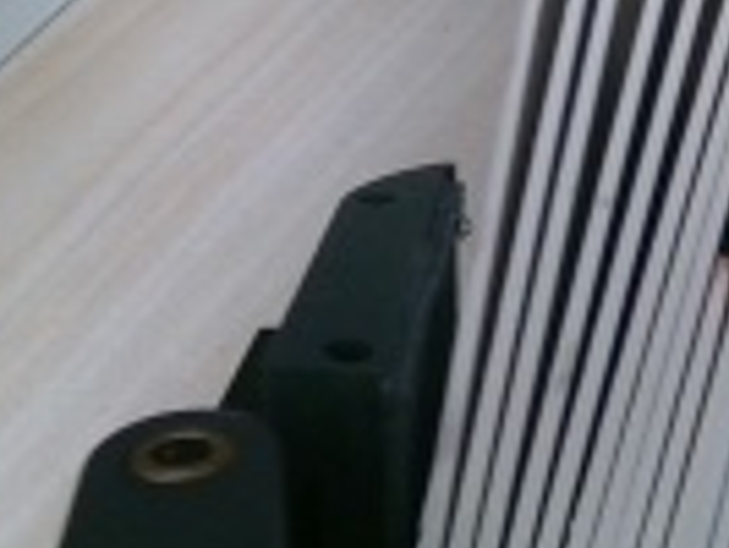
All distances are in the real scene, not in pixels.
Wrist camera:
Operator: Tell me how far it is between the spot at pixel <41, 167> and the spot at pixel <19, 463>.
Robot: 5.7 centimetres
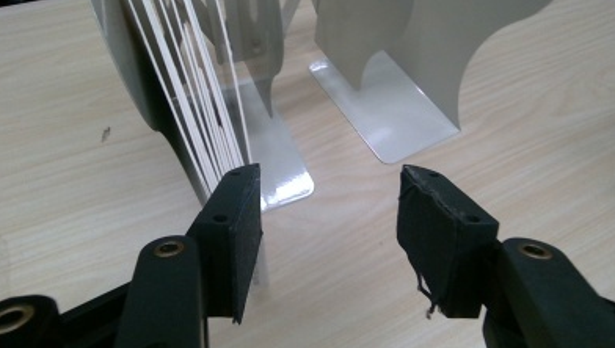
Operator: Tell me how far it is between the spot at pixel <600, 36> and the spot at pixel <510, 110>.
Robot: 19.0 centimetres
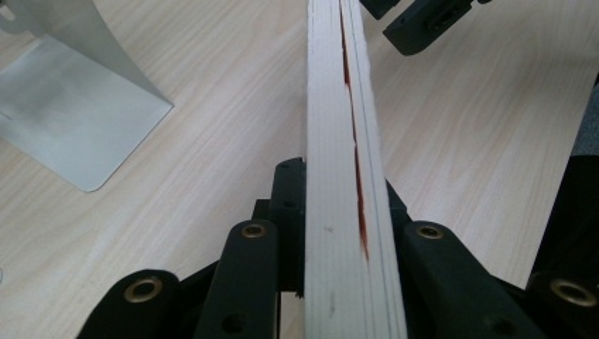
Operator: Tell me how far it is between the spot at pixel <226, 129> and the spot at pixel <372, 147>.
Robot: 16.2 centimetres
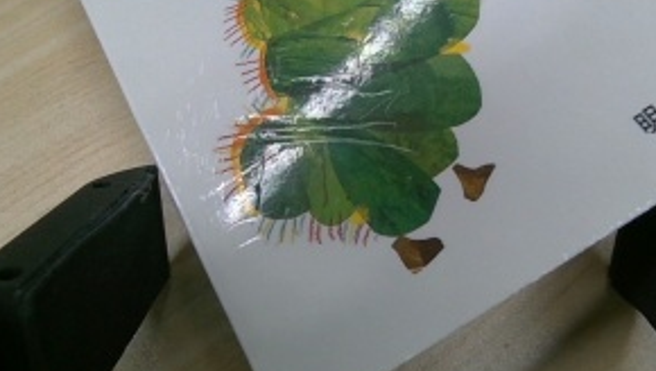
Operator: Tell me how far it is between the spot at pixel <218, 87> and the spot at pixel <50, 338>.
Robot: 4.6 centimetres
